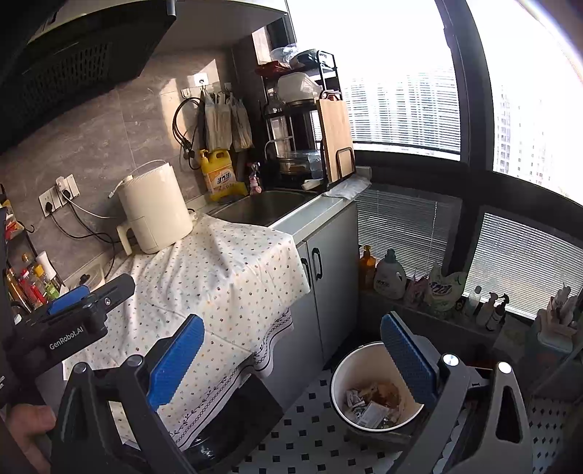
Is pixel (116, 314) or pixel (376, 293) the nearer one?
Answer: pixel (116, 314)
What distance separates the bench at (218, 276) from the camera?
Answer: 47.1cm
Which is the more faraway one, pixel (156, 135) or pixel (392, 401)?
Answer: pixel (156, 135)
Tell me if the trash bin at (340, 368) is nearer to the camera than 20cm.
Answer: no
